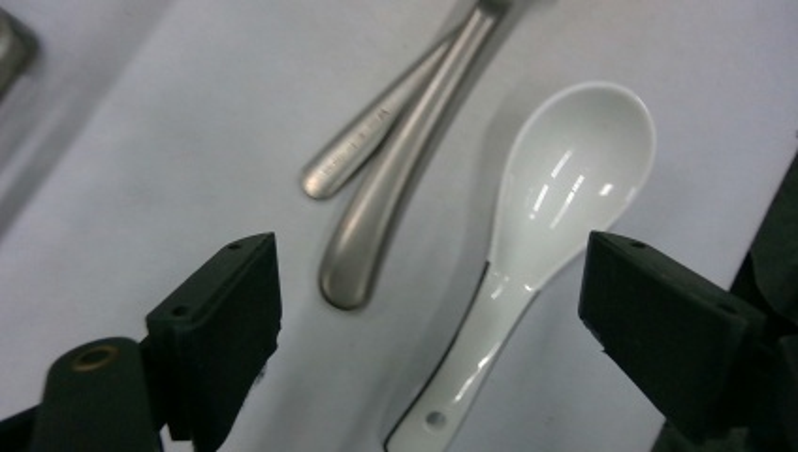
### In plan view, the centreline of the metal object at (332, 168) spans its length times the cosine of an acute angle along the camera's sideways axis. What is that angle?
approx. 48°

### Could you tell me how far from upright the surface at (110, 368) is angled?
approx. 26°

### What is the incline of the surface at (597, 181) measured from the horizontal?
approx. 8°

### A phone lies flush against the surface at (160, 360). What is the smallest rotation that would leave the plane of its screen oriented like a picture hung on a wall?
approx. 62°

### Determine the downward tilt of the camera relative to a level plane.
approx. 83°

